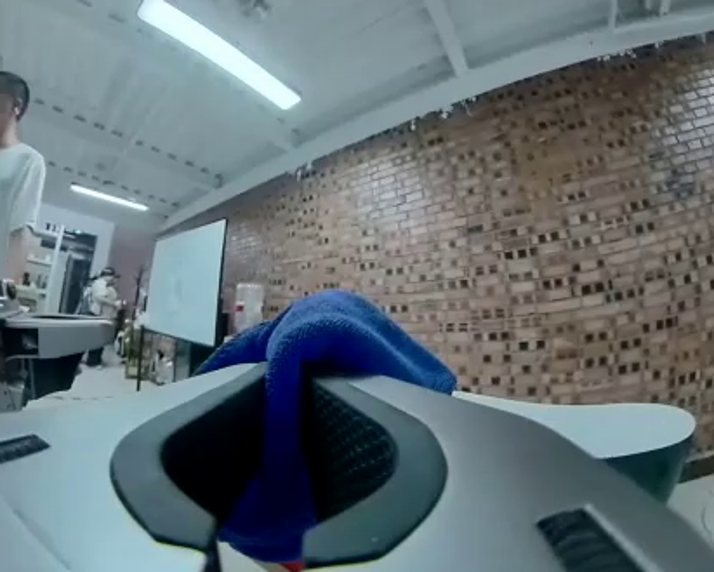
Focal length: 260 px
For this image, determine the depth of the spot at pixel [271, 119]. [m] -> 2.40 metres
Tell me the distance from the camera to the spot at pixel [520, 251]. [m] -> 1.61 metres
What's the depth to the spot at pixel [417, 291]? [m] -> 1.90 metres
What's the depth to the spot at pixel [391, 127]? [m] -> 2.11 metres
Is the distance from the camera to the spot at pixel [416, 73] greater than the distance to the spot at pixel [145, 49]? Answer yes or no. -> Yes
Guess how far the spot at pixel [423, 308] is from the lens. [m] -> 1.87 metres
